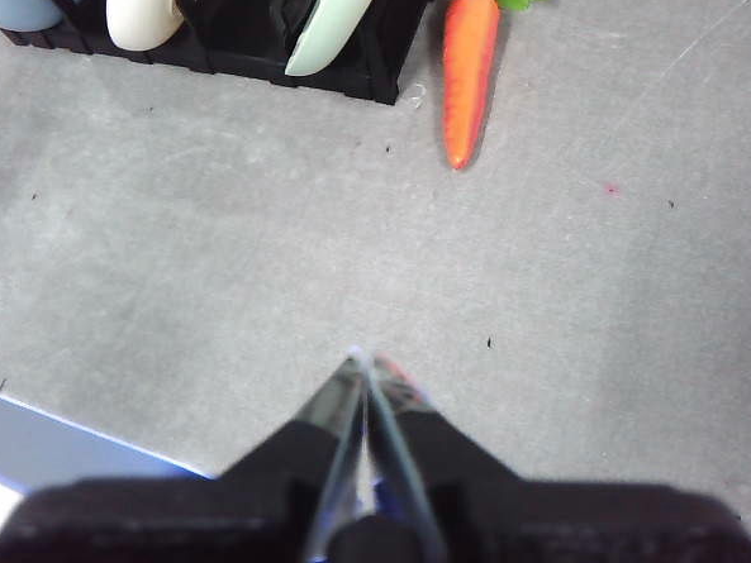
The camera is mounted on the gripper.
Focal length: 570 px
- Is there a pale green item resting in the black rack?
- Yes, a pale green item is resting in the black rack.
- Along the approach direction, how far must the gripper still advance to reach the carrot at pixel (467, 77)? No need to be exact.
- roughly 311mm
- Looking at the image, does the carrot at pixel (467, 77) sit to the right of the end effector? Return a boolean.
- true
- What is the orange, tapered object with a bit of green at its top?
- It is a carrot, possibly an artificial one.
- Determine if the end effector, advanced 400mm along its pointing direction, would still be short of the spot at pixel (336, 13). Return a boolean.
- false
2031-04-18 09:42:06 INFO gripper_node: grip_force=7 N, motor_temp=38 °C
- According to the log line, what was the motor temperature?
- 38 °C
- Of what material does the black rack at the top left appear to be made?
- Black plastic
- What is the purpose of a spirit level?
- A spirit level is used to check whether a surface is horizontal or vertical.
- Please give the horizontal and the vertical move that line up the jaws with the spot at pixel (336, 13). No need to be exact.
- left by 17mm, then up by 85mm
